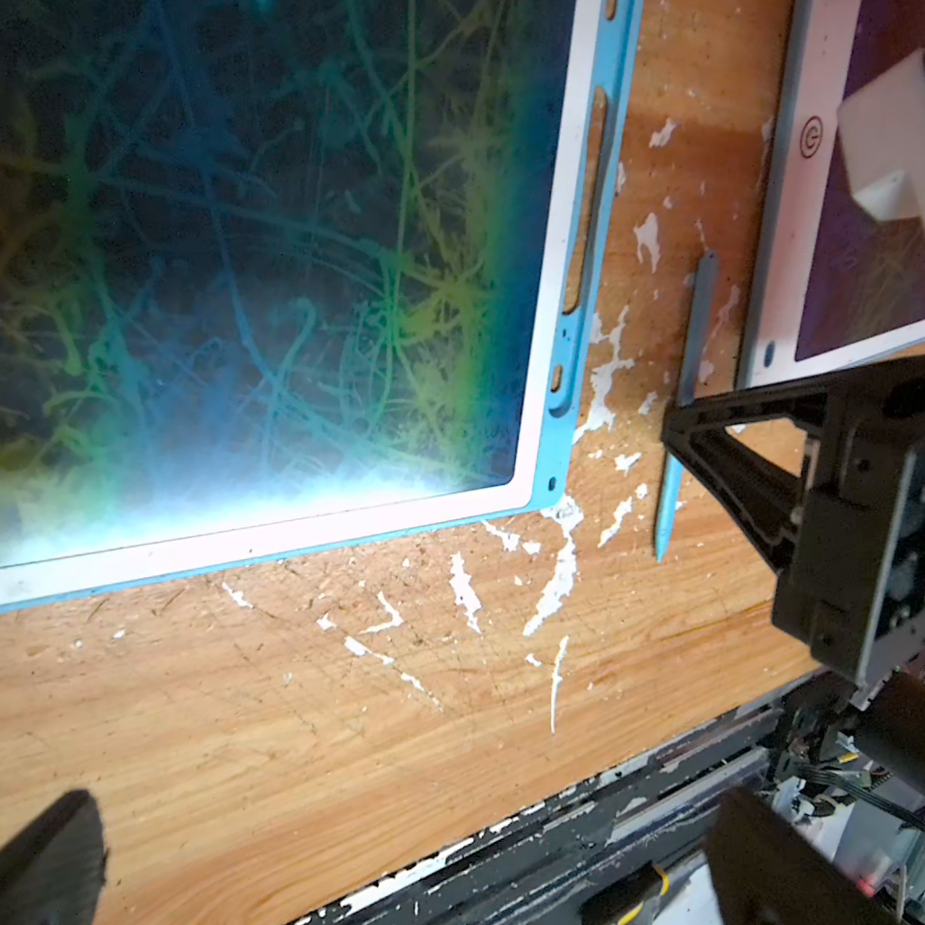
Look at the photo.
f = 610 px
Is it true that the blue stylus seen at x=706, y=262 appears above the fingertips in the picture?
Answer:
yes
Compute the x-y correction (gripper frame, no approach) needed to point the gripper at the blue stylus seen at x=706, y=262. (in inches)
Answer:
4.4 inches to the right, 2.1 inches up
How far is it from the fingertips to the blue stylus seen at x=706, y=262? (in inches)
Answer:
about 8.3 inches
